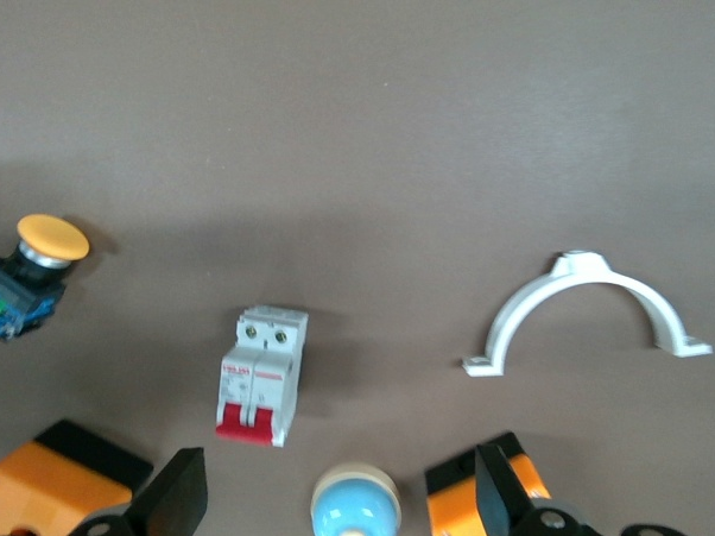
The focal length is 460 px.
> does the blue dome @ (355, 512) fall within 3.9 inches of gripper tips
Nope.
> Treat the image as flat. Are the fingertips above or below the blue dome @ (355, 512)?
Above.
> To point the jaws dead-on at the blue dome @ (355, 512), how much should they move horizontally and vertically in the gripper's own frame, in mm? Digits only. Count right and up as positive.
[2, -100]
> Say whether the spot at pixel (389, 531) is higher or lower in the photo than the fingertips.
Lower.
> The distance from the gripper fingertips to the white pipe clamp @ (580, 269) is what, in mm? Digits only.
193
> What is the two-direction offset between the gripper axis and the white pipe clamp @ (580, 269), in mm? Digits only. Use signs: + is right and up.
[139, 57]
